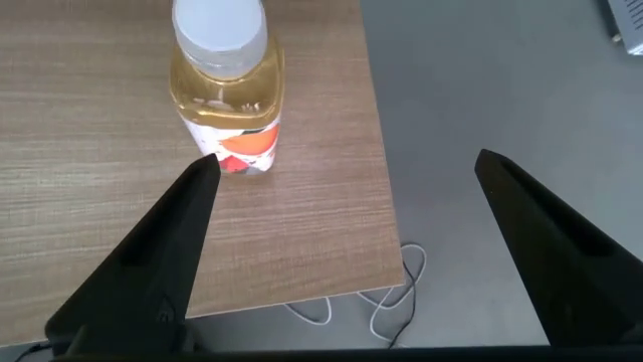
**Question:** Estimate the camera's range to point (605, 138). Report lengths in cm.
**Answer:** About 131.6 cm from the camera.

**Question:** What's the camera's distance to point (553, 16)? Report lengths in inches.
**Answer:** It's roughly 56.7 in from the lens.

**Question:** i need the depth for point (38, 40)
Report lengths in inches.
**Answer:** The camera is 11.7 in from point (38, 40).

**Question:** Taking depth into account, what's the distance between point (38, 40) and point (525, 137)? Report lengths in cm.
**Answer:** It comes to 140.2 cm.

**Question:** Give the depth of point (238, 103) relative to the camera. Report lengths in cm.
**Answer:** I'd estimate 17.0 cm.

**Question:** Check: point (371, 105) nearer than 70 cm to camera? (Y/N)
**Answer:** Y.

